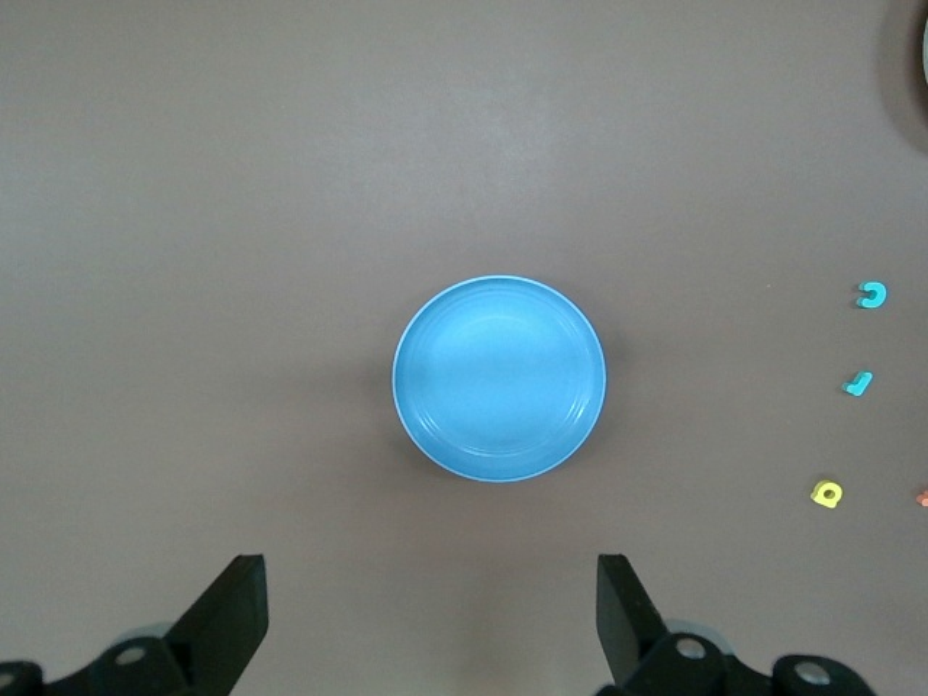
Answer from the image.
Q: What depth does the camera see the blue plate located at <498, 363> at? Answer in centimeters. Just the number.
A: 53.4
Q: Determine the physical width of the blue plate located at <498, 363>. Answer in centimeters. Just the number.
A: 19.6
